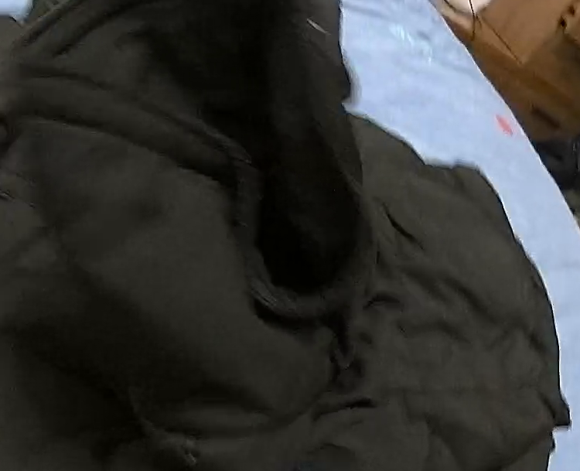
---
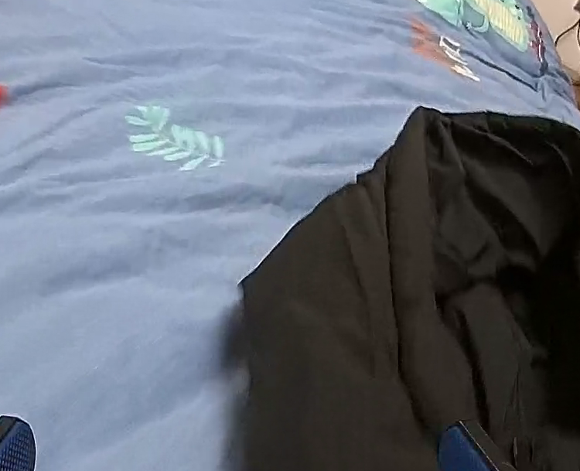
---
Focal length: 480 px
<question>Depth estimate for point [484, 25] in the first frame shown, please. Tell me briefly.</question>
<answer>Roughly 62.0 inches from the viewpoint.</answer>
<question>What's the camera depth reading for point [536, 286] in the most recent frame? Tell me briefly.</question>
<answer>11.2 inches from the camera.</answer>
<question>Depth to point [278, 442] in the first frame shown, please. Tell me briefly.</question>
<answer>Somewhere near 3.7 inches.</answer>
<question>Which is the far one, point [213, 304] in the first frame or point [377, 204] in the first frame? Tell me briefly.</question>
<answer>Point [377, 204] in the first frame, it's more distant.</answer>
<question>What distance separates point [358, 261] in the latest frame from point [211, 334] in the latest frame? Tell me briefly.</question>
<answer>It comes to 3.8 inches.</answer>
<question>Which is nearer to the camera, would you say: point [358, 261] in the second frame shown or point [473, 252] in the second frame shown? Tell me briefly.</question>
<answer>Closer: point [358, 261] in the second frame shown</answer>
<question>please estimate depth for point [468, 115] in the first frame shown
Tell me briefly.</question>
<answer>Roughly 24.9 inches.</answer>
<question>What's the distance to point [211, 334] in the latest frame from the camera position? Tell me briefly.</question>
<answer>Approximately 9.5 inches.</answer>
